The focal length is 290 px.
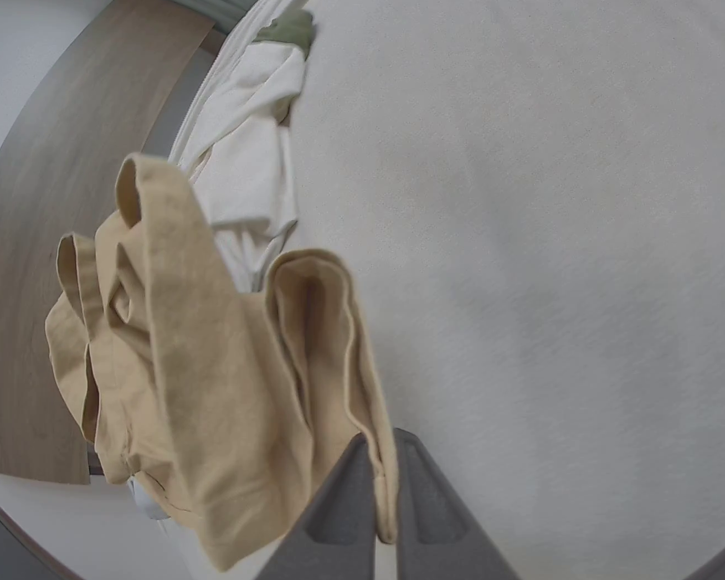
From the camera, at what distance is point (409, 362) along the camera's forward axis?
0.099 metres

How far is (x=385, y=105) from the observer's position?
0.131 metres

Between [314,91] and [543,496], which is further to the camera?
[314,91]

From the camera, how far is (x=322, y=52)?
0.196 meters

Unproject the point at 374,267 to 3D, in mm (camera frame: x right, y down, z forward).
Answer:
(5, -9, 118)

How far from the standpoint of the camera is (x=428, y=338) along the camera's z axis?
0.096 m

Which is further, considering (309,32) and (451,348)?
(309,32)

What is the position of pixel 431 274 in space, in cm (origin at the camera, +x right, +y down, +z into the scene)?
(2.4, -0.5, 9.9)

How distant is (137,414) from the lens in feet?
0.442

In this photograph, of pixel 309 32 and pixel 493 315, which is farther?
pixel 309 32

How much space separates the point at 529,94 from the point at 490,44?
0.040m

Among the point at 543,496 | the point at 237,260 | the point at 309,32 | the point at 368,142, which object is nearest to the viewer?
the point at 543,496

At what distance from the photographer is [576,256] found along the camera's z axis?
0.068m

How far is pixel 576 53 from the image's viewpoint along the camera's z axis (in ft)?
0.225

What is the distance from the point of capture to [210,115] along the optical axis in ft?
0.684

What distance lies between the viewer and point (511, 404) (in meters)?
0.073

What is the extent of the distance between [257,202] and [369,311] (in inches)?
4.04

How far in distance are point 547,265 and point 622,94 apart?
0.065 meters

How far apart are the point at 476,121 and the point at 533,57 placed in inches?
1.46

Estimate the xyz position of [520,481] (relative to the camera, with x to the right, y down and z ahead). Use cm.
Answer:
(4.4, 5.5, 6.6)

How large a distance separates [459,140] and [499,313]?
0.223 ft

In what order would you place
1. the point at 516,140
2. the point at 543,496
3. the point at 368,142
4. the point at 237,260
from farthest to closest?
the point at 237,260 → the point at 368,142 → the point at 516,140 → the point at 543,496

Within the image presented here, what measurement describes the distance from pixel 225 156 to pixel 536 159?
18.8 centimetres
